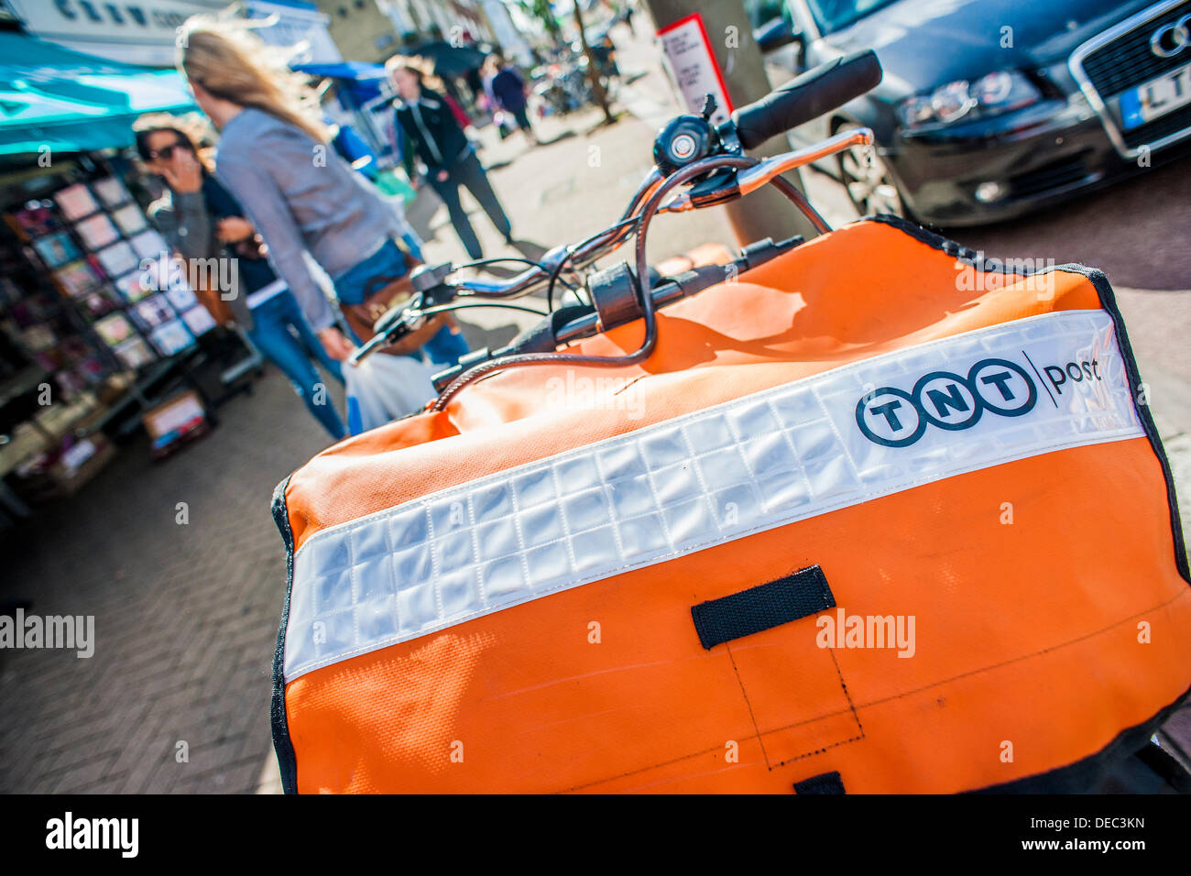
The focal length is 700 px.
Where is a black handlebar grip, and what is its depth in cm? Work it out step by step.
Location: (808, 97)
Endpoints: (737, 133), (879, 60)
Size in the image = √((879 - 737)² + (133 - 60)²) = 160 px
Actual size ≈ 9.7 cm
Distance from the camera = focal length · actual size / size in the image = 700 · 9.7 / 160 = 42.4 cm
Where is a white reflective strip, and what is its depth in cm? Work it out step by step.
Location: (707, 483)
Endpoints: (290, 607), (1119, 357)
Size in the image = √((1119 - 290)² + (607 - 357)²) = 866 px
Actual size ≈ 41.5 cm
Distance from the camera = focal length · actual size / size in the image = 700 · 41.5 / 866 = 33.5 cm
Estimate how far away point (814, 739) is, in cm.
29.6
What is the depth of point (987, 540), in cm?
30.7
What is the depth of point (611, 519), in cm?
33.4
